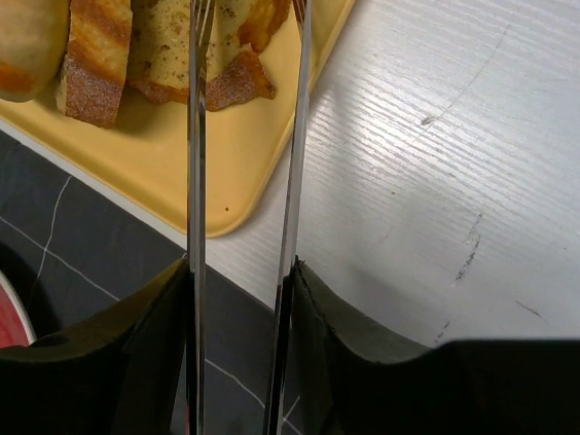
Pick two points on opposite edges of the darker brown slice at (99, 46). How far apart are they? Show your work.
True size ≈ 2.8 cm
Endpoints: (68, 42), (128, 50)
Size in pixels = sqrt((128 - 68)^2 + (50 - 42)^2) = 61 px
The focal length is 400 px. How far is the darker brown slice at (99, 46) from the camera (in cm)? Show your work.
Distance = focal length * true size / size in pixels = 400 * 2.8 / 61 = 18.4 cm
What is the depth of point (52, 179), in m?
0.27
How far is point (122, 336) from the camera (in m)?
0.08
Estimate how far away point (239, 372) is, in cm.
22.9
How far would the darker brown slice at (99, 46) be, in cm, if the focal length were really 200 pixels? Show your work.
Distance = focal length * true size / size in pixels = 200 * 2.8 / 61 = 9.2 cm
